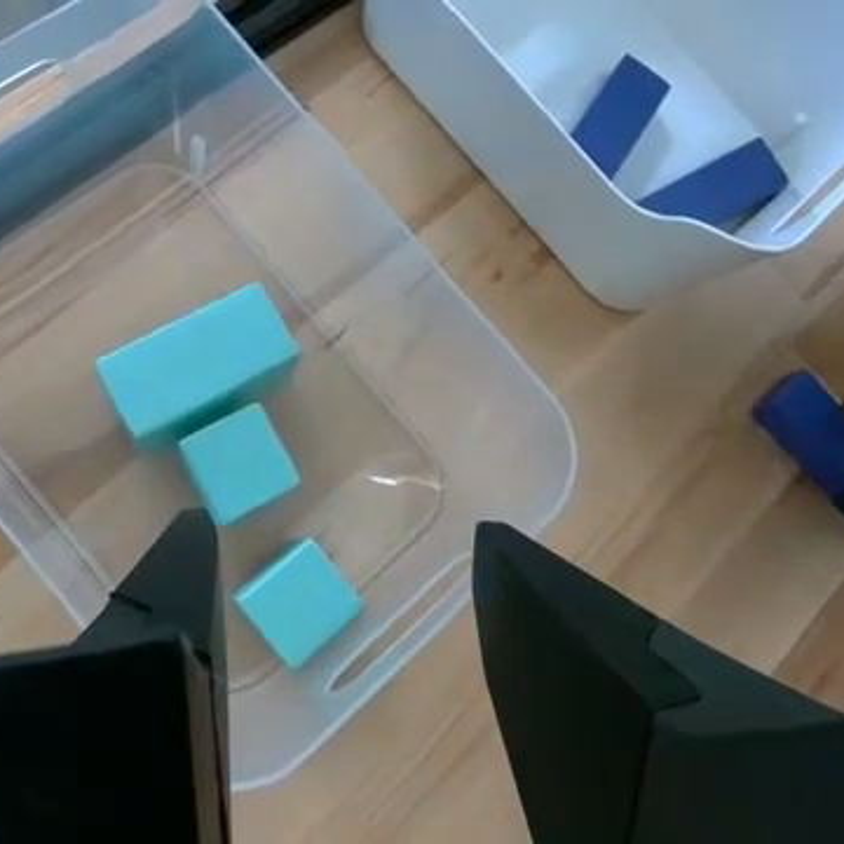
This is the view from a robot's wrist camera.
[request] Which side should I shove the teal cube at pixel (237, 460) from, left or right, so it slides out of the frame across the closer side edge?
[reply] right
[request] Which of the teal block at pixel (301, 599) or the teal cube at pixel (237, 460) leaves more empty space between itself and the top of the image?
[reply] the teal block
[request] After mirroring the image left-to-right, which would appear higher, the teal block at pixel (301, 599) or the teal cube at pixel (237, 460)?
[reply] the teal cube
